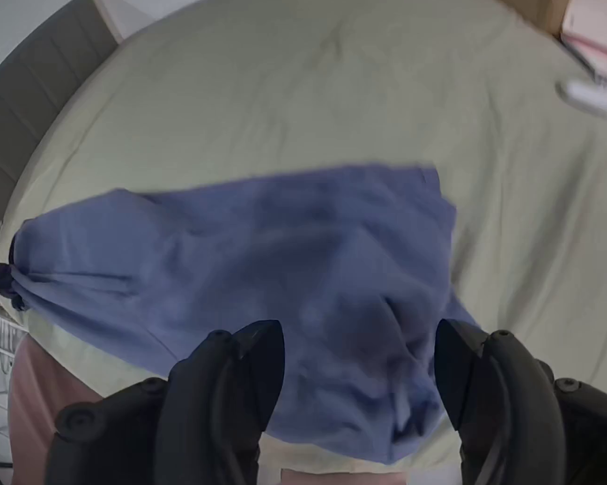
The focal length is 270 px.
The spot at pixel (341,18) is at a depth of 0.34m.
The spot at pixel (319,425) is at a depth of 0.16m.
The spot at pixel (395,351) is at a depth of 0.17m.
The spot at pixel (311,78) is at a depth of 0.27m.
